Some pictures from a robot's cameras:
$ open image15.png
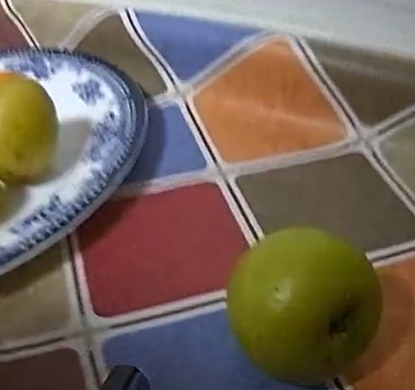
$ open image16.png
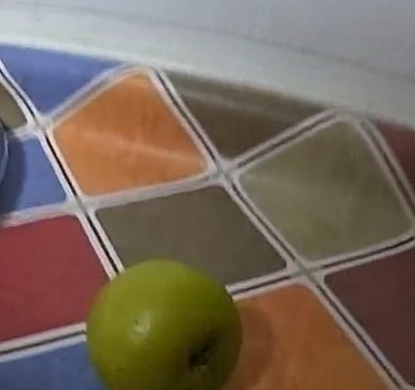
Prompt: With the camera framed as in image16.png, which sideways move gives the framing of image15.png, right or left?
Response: Left.

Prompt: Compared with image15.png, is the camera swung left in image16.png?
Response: No.

